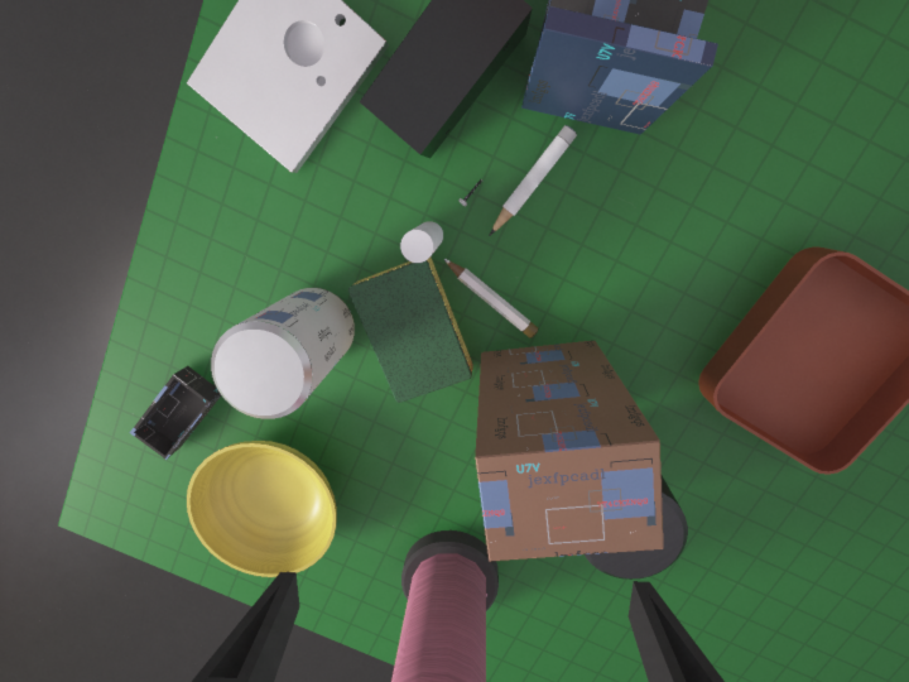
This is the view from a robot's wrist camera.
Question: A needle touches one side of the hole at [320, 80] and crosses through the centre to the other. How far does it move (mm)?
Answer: 7

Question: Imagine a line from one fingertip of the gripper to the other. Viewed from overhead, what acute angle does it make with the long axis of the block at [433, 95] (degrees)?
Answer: 51

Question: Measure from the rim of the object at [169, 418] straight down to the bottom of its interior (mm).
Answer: 20

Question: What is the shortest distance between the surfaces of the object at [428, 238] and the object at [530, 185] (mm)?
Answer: 36

